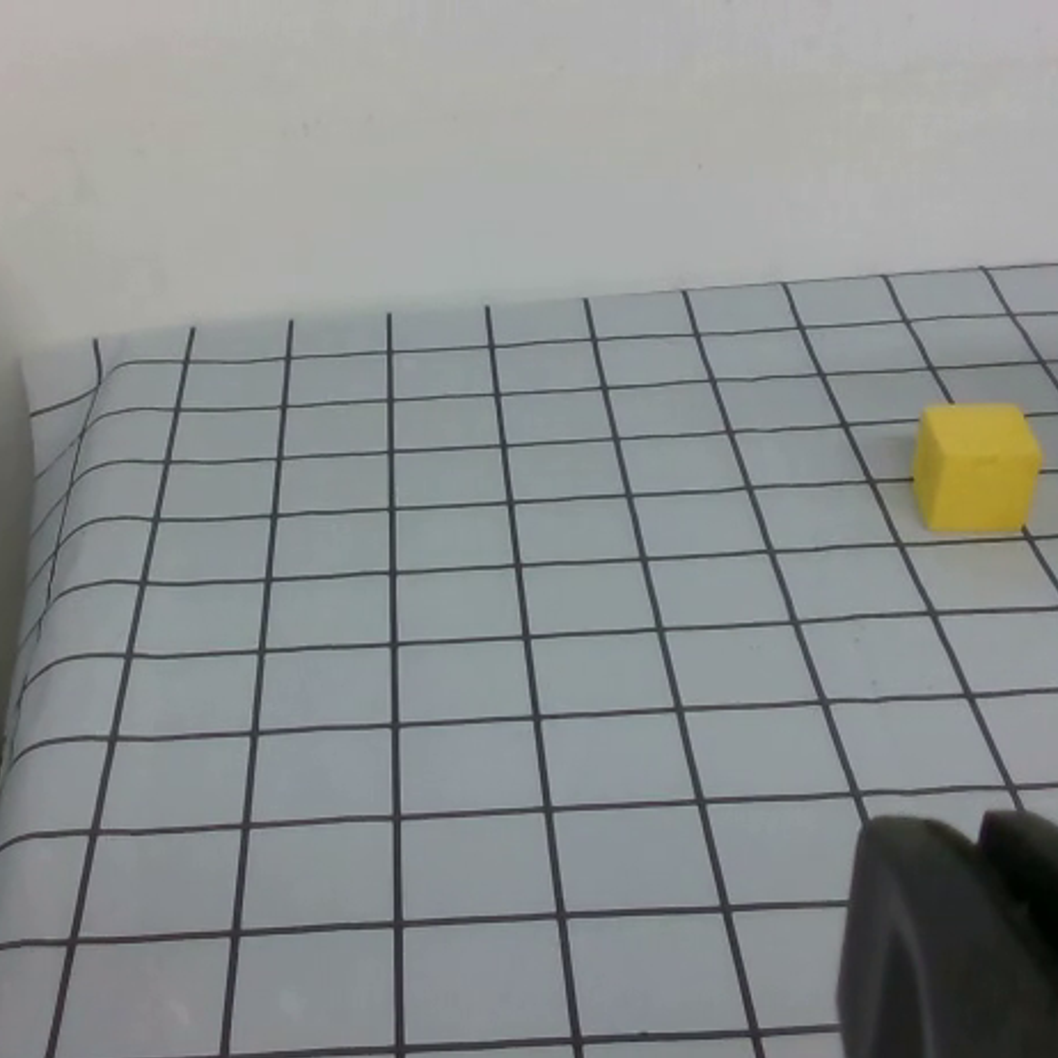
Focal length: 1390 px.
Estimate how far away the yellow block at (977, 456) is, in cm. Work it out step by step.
True size ≈ 4.9 cm
Edges: (977, 406), (977, 530)
Size in pixels = 530 - 406 = 124 px
Distance from the camera = focal length * true size / size in pixels = 1390 * 4.9 / 124 = 54.9 cm
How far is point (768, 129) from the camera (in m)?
0.673
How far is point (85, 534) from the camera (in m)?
0.591
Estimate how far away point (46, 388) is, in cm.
71.9
